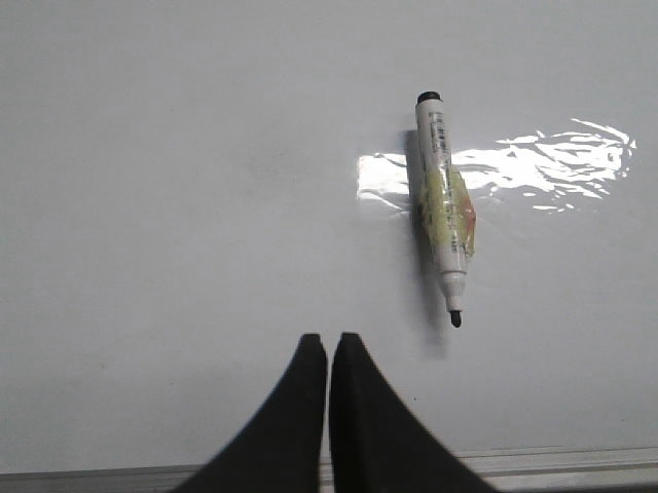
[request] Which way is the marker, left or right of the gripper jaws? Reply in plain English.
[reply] Relative to the gripper, the marker is on the right.
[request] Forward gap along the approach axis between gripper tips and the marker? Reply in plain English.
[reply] Only counting the approach direction, the marker is forward of the fingertip plane by 14.1 cm.
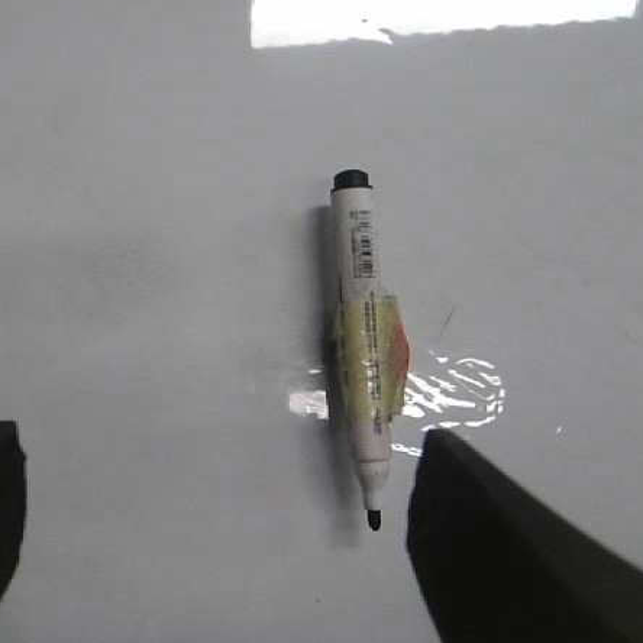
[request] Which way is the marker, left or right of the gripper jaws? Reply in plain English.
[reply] Relative to the gripper, the marker is on the right.
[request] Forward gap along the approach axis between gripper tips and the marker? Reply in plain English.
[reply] Only counting the approach direction, the marker is forward of the fingertip plane by 13.2 cm.
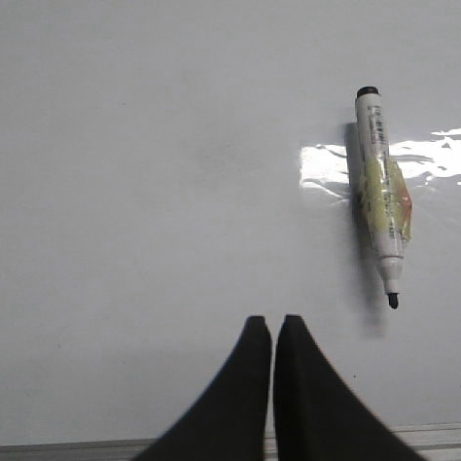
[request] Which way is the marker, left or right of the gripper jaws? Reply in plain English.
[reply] Relative to the gripper, the marker is on the right.
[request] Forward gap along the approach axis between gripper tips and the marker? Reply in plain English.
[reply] Only counting the approach direction, the marker is forward of the fingertip plane by 14.6 cm.
